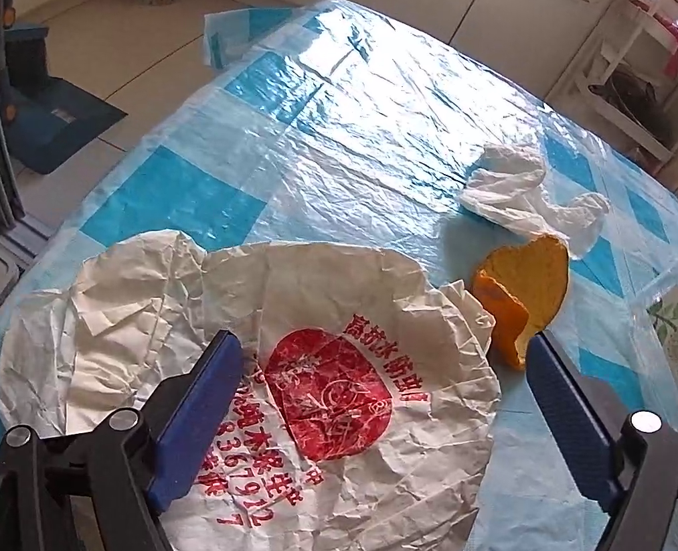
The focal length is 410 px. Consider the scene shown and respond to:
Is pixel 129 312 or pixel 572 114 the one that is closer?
pixel 129 312

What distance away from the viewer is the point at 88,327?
0.107 m

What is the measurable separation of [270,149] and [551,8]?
120.7 cm

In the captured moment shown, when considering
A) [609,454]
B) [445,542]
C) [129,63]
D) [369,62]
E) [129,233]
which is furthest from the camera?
[129,63]

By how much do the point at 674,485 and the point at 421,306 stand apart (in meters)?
0.092

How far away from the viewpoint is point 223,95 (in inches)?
7.74

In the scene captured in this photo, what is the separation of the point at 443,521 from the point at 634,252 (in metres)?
0.280

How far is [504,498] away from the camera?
0.417ft

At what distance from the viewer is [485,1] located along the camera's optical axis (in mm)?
968

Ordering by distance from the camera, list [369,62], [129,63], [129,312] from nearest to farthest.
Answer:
1. [129,312]
2. [369,62]
3. [129,63]

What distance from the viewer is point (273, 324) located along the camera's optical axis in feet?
0.407

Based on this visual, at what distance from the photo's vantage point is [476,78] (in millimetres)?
333

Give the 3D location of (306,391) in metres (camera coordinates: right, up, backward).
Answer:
(-0.010, -0.034, -0.117)

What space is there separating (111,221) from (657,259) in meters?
0.379

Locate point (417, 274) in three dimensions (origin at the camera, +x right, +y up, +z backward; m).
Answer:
(0.026, 0.000, -0.134)

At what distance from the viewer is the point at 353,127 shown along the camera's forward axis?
222mm

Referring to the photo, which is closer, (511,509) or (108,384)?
(108,384)

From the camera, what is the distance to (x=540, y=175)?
218mm

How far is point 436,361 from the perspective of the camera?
0.123 meters

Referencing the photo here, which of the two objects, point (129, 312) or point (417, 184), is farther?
point (417, 184)

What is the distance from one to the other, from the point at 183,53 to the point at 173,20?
8.11 inches

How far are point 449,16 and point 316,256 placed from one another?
1.240 meters

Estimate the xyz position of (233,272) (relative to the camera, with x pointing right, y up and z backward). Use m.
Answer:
(-0.033, 0.000, -0.127)
